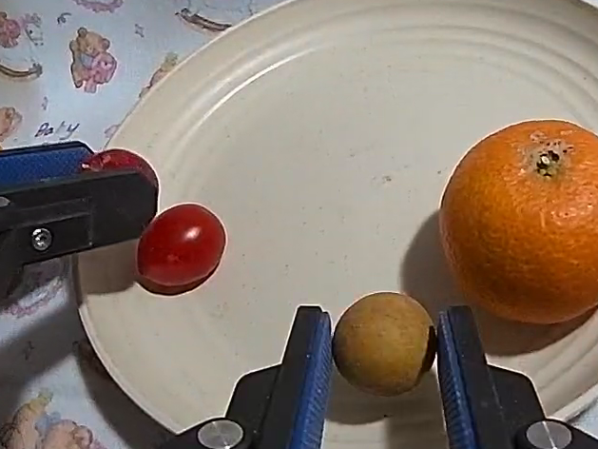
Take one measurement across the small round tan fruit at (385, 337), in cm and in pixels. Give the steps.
Actual size ≈ 2.3 cm
Endpoints: (385, 292), (385, 397)
Apparent size = 397 − 292 = 105 px
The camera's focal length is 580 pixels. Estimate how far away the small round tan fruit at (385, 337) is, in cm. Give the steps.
Depth = focal length × actual size / apparent size = 580 × 2.3 / 105 = 12.7 cm
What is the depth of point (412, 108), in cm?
20.6
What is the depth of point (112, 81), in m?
0.271
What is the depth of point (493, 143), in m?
0.141
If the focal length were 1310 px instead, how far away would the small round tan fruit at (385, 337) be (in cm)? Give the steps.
Depth = focal length × actual size / apparent size = 1310 × 2.3 / 105 = 28.7 cm
